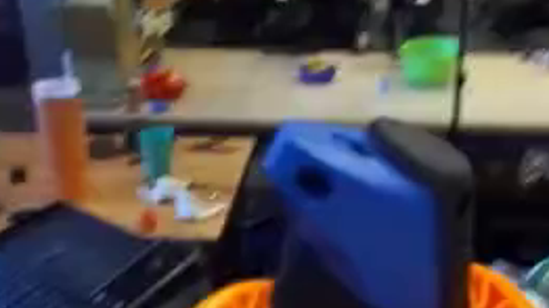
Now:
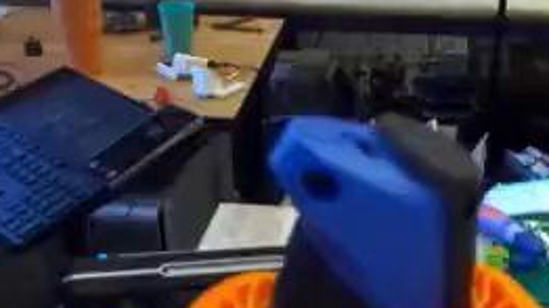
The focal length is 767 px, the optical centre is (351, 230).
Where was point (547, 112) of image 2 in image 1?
[504, 213]
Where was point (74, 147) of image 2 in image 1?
[77, 281]
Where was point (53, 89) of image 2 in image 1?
[49, 224]
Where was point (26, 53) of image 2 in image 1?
[11, 181]
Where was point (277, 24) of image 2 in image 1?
[249, 144]
